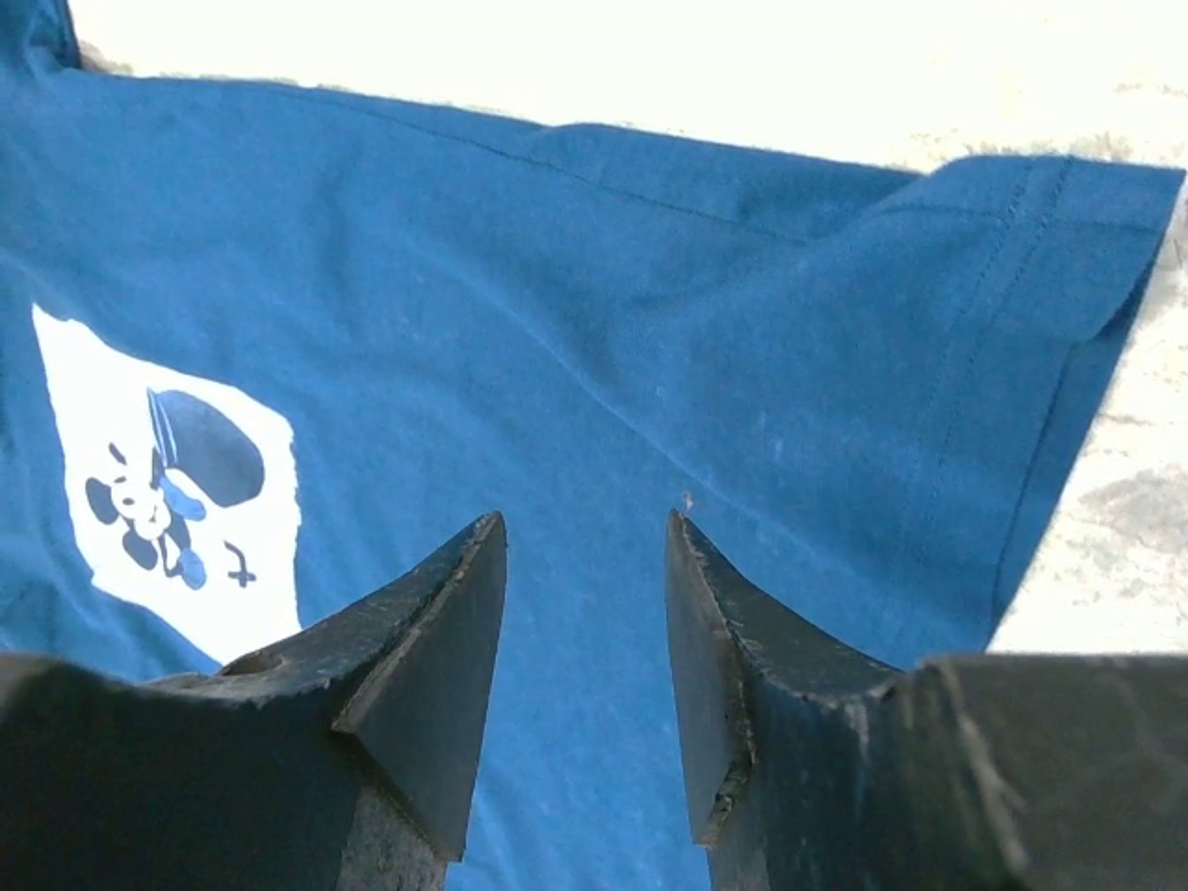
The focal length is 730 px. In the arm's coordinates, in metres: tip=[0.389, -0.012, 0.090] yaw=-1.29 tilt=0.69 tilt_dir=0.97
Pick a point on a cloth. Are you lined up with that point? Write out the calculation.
Cloth: at (320, 325)
Where the gripper would land, going straight down: (710, 427)
Error right in the picture ≈ -0.158 m
Error up in the picture ≈ 0.015 m
Picture right, in the arm's axes = (cos(yaw), sin(yaw)) = (cos(-1.29), sin(-1.29)) = (0.277, -0.961)
Picture up, in the arm's axes = (-sin(yaw), cos(yaw)) = (0.961, 0.277)
Move = error right × picture right + error up × picture up = -0.158 × (0.277, -0.961) + 0.015 × (0.961, 0.277) = (-0.029, 0.156) m
Goal = tip + move = (0.389, -0.012) + (-0.029, 0.156) = (0.360, 0.144) m
Distance to move = √((-0.029)² + 0.156²) = 0.159 m
Lined up (within 0.02 m)? 0.159 ≥ 0.02, so no
